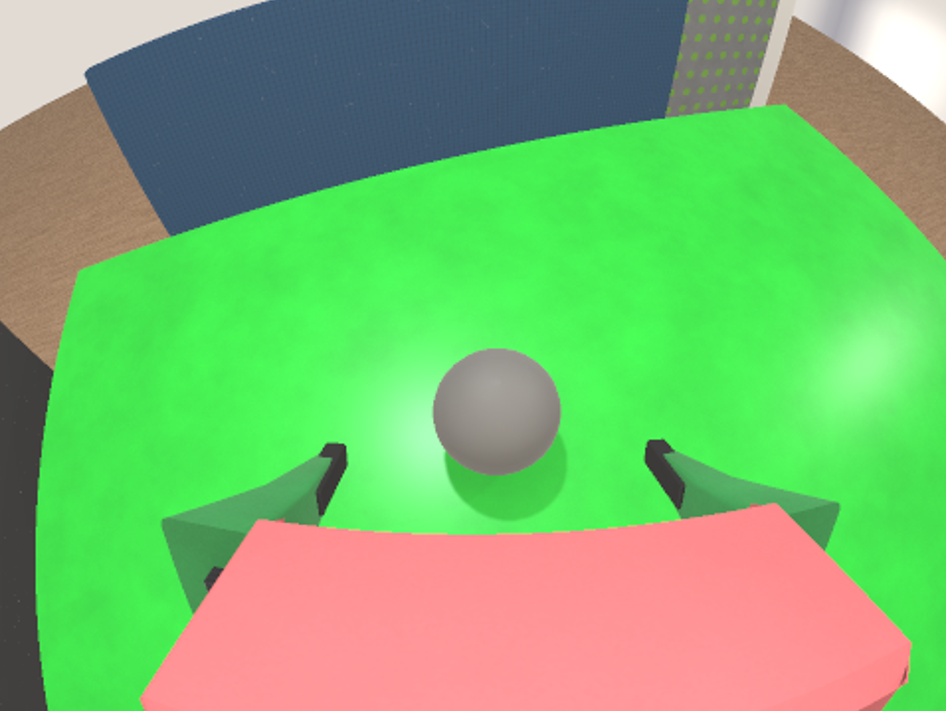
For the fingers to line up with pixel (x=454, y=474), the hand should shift 0.02 m to the left.
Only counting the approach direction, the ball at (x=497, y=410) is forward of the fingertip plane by 0.06 m.
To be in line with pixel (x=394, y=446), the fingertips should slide 0.05 m to the left.
